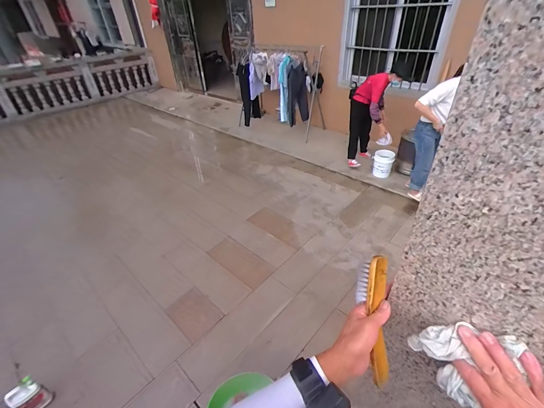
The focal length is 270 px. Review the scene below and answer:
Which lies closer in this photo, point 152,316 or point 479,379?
point 479,379

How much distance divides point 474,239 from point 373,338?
0.200 meters

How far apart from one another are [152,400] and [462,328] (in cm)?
195.7

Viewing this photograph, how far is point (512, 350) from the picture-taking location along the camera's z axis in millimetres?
330

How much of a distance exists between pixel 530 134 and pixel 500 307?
0.707 ft

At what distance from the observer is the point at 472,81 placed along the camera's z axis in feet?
0.838

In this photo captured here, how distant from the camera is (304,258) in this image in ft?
8.341

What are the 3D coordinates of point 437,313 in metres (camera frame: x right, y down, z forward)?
(0.245, 0.163, 0.407)

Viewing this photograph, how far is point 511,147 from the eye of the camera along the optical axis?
258 millimetres

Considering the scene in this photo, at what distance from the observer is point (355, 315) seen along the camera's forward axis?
0.438 meters

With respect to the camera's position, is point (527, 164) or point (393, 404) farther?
point (393, 404)

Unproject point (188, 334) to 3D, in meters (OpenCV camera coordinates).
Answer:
(-0.679, 1.058, 2.222)

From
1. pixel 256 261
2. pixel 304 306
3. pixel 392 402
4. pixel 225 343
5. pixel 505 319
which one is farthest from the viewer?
pixel 256 261

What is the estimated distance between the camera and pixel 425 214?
1.139ft

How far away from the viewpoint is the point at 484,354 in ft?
1.154

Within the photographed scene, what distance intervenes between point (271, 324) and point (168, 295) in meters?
0.988

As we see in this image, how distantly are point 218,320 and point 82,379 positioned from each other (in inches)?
35.30

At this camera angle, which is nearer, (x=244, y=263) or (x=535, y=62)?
(x=535, y=62)

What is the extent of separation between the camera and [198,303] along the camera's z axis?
90.73 inches

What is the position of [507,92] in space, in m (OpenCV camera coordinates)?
(0.208, -0.098, 0.242)

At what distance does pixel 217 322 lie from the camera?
211.9cm

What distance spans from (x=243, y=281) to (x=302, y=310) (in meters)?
0.584

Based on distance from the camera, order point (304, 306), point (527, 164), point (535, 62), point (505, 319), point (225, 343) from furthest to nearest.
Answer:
1. point (304, 306)
2. point (225, 343)
3. point (505, 319)
4. point (527, 164)
5. point (535, 62)
